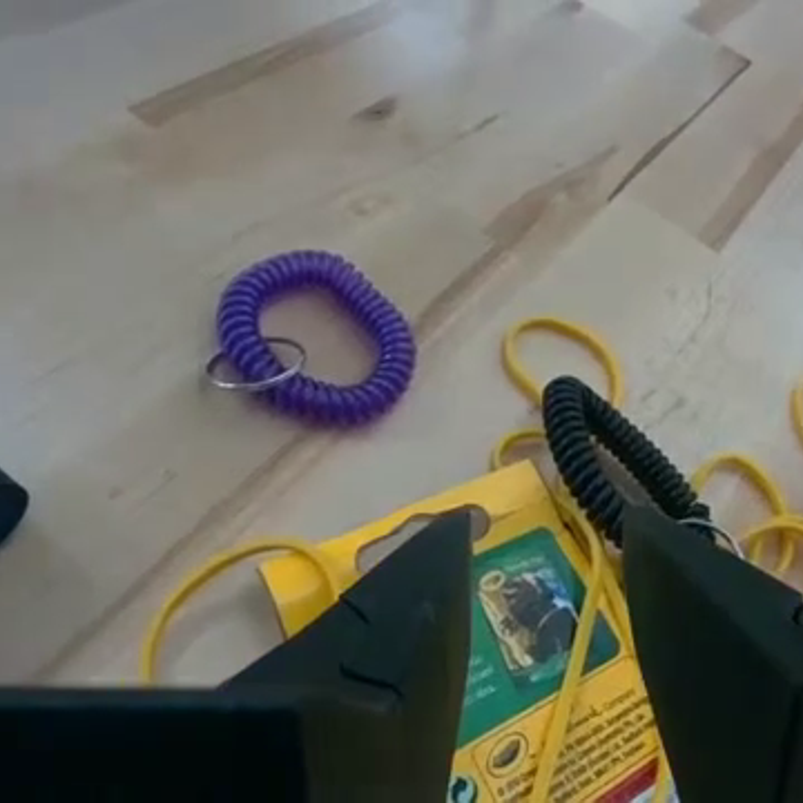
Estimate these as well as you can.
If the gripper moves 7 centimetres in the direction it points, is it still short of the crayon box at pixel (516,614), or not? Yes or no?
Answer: no
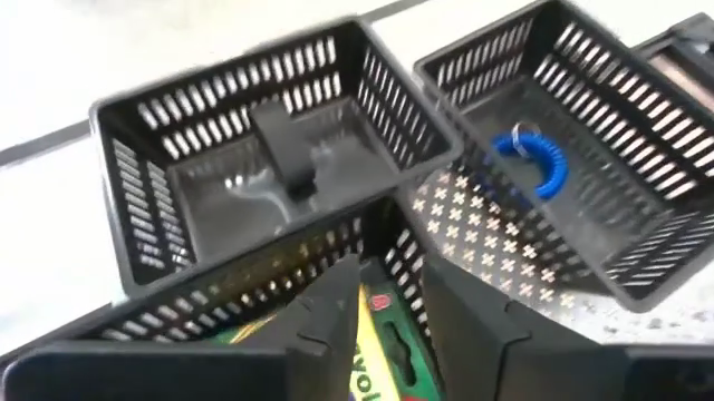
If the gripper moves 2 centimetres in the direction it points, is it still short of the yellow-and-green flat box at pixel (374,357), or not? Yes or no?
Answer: yes
